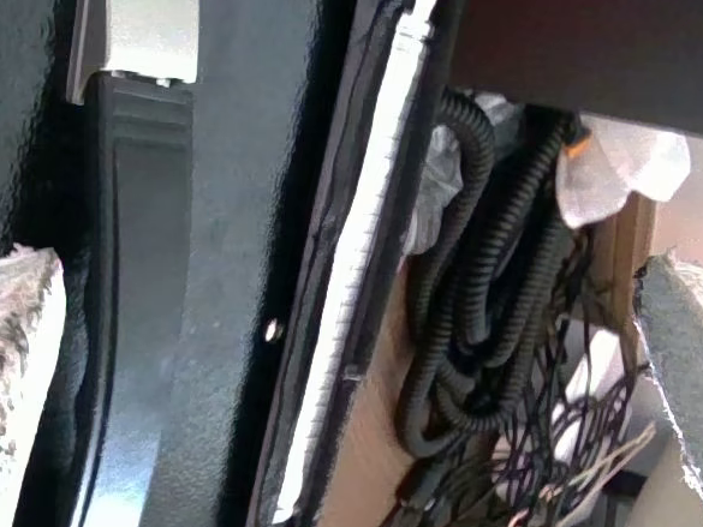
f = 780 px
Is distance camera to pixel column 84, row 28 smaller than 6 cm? No
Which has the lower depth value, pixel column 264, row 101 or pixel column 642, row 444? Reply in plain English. Pixel column 264, row 101, I think.
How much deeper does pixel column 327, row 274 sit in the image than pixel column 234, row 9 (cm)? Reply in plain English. by 5.0 cm
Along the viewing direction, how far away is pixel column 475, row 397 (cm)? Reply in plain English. The camera is 75.0 cm from pixel column 475, row 397.
